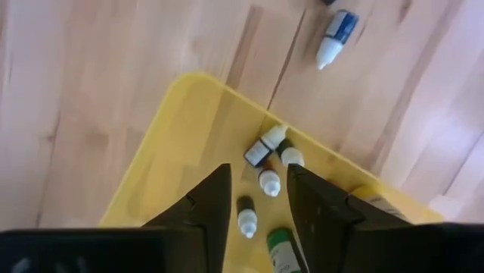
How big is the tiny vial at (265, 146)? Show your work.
Actual span ≈ 4.7 cm
Edge pixels: (249, 163), (286, 126)
Span in pixels = √((286 - 249)² + (163 - 126)²) = 52 px
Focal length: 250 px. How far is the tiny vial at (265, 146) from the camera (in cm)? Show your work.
Distance from the camera = focal length · actual span / span in pixels = 250 · 4.7 / 52 = 22.6 cm
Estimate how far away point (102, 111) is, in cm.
21.7
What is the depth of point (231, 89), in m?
0.22
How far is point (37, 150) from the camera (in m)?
0.22
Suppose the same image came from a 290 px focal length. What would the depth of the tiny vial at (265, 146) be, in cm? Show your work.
Distance from the camera = focal length · actual span / span in pixels = 290 · 4.7 / 52 = 26.2 cm
